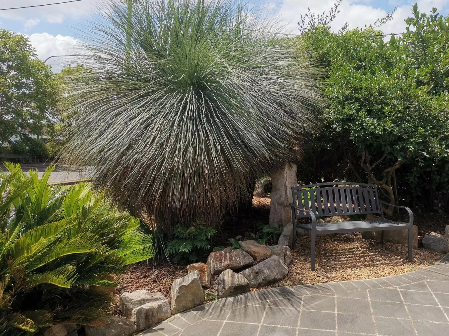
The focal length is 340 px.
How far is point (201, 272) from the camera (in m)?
3.066
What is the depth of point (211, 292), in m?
2.967
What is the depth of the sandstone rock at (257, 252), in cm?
342.2
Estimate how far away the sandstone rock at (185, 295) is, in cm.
279.5
